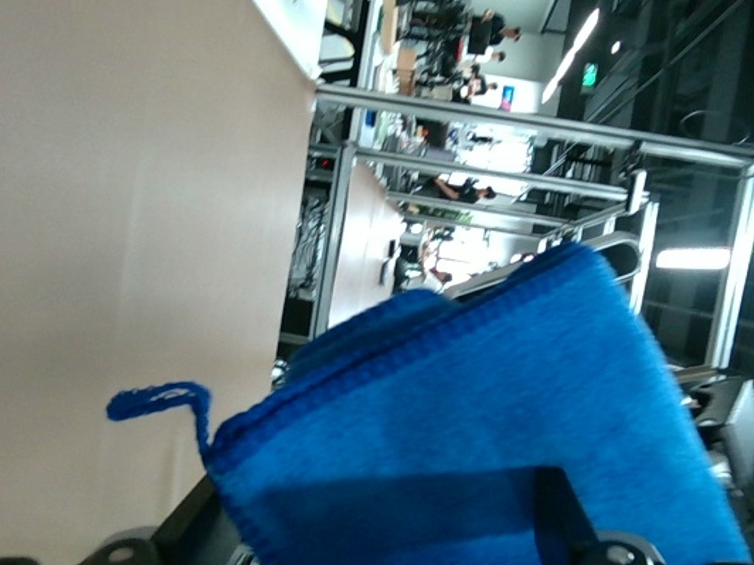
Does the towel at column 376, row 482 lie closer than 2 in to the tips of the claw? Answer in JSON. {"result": true}
